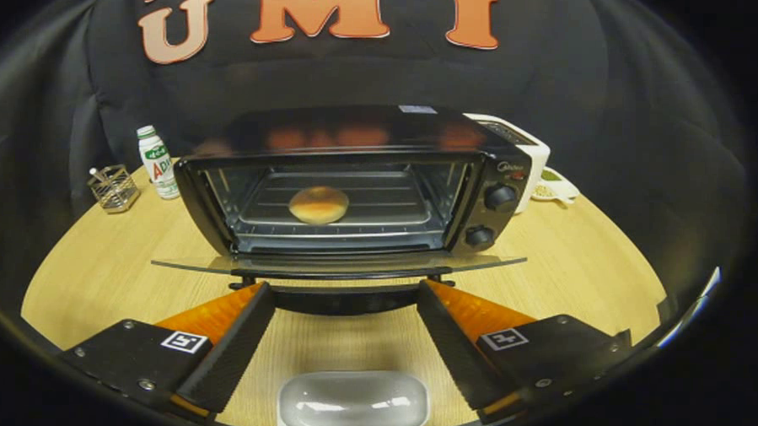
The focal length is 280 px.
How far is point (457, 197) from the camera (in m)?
0.297
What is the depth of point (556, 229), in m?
0.414
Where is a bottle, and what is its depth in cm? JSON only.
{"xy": [153, 149], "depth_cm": 50.6}
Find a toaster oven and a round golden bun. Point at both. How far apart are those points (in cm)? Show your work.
Toaster oven: at (408, 210), depth ≈ 37.8 cm
Round golden bun: at (322, 202), depth ≈ 34.9 cm
Difference across the image ≈ 11.8 cm
Depth difference = 37.8 − 34.9 = 2.9 cm
Straight-line distance = √(difference across the image² + depth difference²) = √(11.8² + 2.9²) = 12.2 cm
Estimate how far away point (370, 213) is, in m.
0.377
